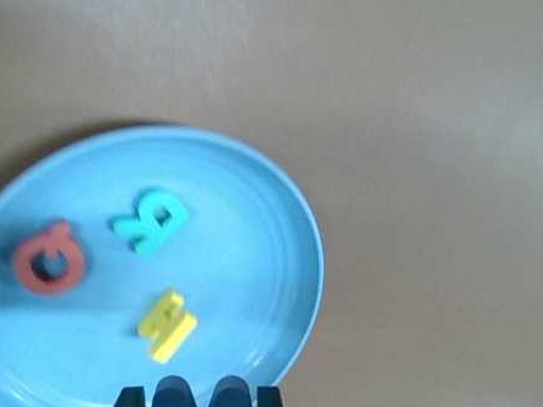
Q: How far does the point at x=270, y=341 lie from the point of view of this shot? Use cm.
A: 28.9 centimetres
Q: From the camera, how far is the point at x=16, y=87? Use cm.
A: 19.6 centimetres
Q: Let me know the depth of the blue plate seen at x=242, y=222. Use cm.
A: 26.0 centimetres
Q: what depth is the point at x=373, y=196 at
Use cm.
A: 30.5 centimetres
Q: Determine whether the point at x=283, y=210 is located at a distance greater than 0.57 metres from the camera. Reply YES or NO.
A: NO
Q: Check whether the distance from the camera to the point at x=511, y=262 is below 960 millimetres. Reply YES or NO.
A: YES
